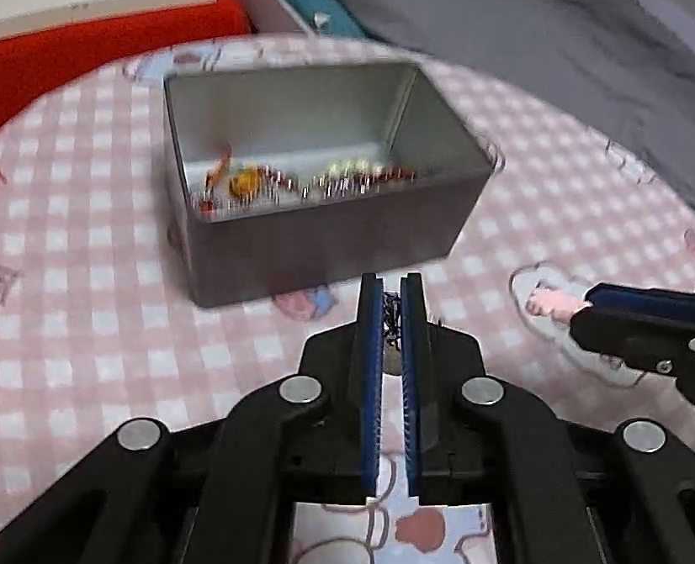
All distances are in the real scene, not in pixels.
distance pixel (610,237) to pixel (522,9) ... 887 millimetres
pixel (106,403) z-depth ... 200 millimetres
pixel (403,230) observed depth ... 241 millimetres
